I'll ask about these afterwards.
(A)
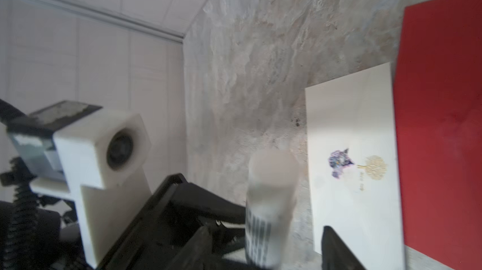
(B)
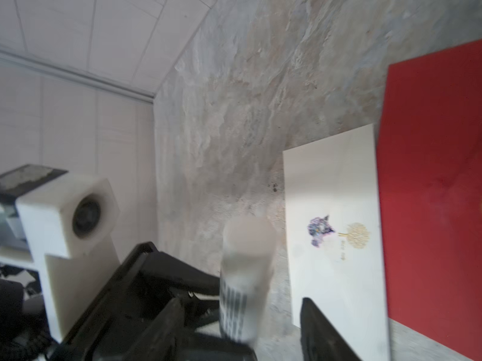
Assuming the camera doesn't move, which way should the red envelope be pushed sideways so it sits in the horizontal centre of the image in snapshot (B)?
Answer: left
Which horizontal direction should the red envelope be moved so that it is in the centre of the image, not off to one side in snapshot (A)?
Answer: left
